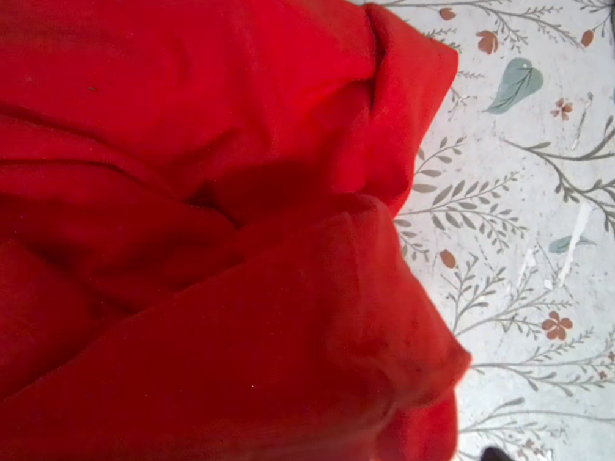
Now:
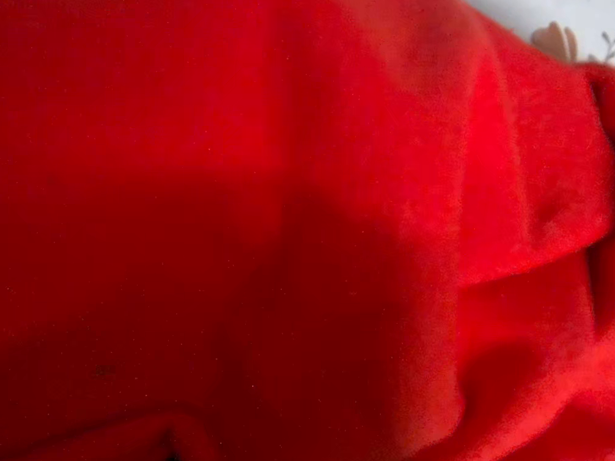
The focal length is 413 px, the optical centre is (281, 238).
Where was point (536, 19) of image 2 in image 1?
out of view
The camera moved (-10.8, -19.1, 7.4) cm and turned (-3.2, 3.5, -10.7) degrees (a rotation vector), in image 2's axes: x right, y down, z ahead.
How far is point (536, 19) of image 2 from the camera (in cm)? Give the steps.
Match in image 1: out of view, so can't triangulate
Depth ~ 11.6 cm
